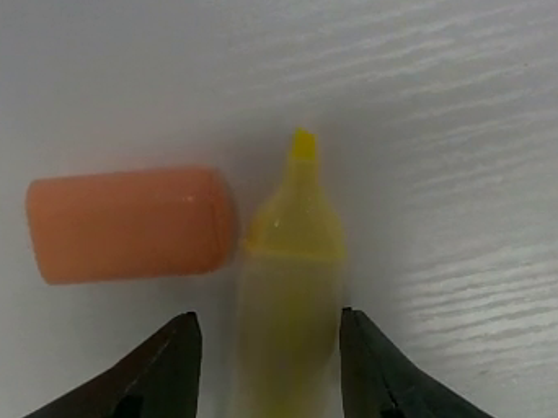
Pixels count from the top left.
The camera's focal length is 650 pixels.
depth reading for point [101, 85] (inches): 5.7
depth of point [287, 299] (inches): 5.9
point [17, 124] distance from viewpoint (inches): 5.8
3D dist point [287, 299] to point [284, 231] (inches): 0.6
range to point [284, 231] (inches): 5.8
